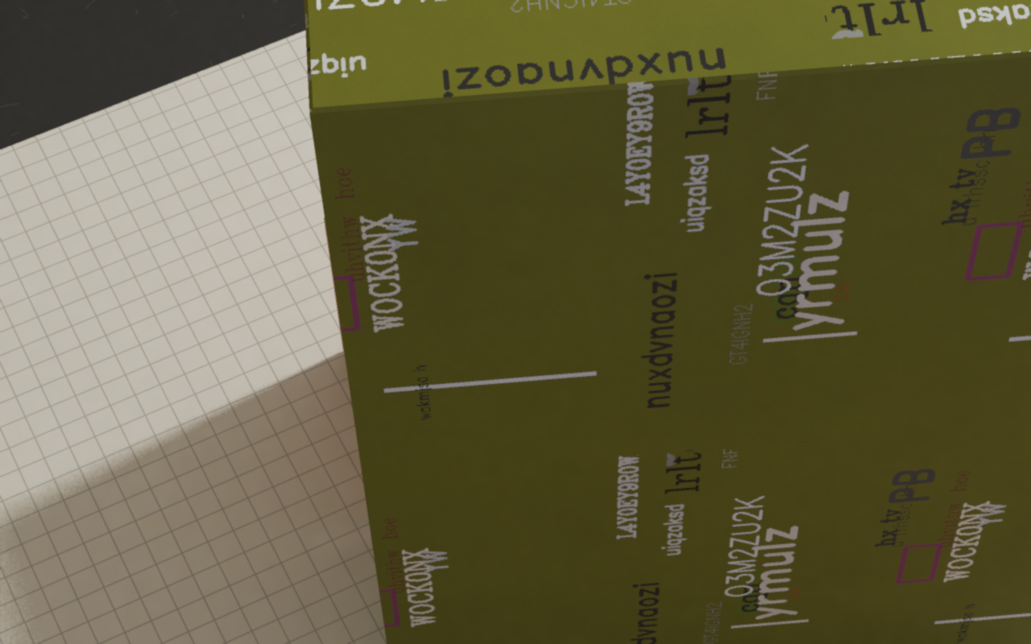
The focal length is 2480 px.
Camera distance of the spot at column 1025, row 506?
Answer:
About 64.2 cm from the camera.
Which object has the greater depth, the spot at column 199, row 552 or the spot at column 881, row 95?
Answer:
The spot at column 199, row 552 lies farther out.
quick check: the spot at column 874, row 511 or the spot at column 356, row 244 closer to cam?
Answer:
the spot at column 356, row 244
Verify: the spot at column 901, row 460 has smaller depth from the camera than the spot at column 155, row 593. Yes or no?
Answer:
Yes
What's the length of the vector from the spot at column 155, row 593 to the spot at column 881, row 95?
Answer:
The distance is about 33.0 cm.
